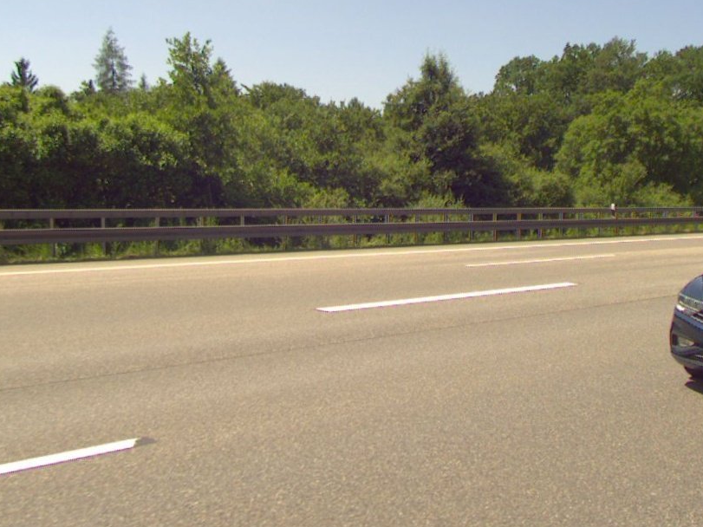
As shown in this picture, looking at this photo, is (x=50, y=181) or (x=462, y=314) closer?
(x=462, y=314)

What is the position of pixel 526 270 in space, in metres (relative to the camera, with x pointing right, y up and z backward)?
(3.52, -0.12, -17.57)

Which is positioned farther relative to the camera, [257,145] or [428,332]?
[257,145]

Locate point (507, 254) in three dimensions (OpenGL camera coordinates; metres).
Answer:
(3.93, 0.23, -22.04)

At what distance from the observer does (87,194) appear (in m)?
25.1

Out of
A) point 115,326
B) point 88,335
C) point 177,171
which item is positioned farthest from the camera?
point 177,171

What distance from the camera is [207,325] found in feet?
32.3

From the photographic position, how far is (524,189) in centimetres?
3856

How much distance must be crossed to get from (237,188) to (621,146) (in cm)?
3063

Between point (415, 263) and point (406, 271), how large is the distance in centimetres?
202

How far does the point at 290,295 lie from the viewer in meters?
12.8

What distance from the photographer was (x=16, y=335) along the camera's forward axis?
8.95 meters

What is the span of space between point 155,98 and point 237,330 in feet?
77.2

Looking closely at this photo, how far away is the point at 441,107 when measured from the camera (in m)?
37.3

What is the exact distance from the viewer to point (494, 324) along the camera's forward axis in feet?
33.0

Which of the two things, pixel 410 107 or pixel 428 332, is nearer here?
pixel 428 332

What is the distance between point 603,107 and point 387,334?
48369 millimetres

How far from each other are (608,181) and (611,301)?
42419 millimetres

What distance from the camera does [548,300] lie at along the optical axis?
1255 cm

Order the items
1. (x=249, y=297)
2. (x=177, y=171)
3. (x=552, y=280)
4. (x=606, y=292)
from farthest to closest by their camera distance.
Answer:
(x=177, y=171)
(x=552, y=280)
(x=606, y=292)
(x=249, y=297)

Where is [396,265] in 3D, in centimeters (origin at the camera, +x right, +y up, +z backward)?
(96, -3, -1838)

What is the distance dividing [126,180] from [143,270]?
937cm

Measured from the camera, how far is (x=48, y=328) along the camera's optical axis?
9.45 m
